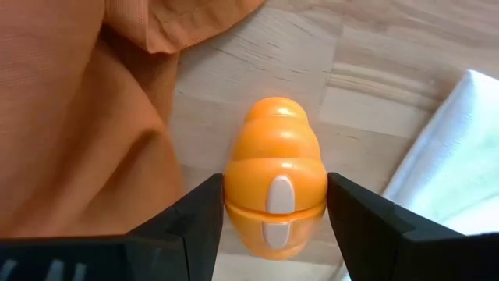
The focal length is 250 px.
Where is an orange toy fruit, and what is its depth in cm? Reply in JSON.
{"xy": [274, 176], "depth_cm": 9.1}
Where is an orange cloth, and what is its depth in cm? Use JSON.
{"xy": [90, 170], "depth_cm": 10.0}
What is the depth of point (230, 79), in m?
0.116
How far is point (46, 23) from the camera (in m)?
0.061
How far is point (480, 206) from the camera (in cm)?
13.3
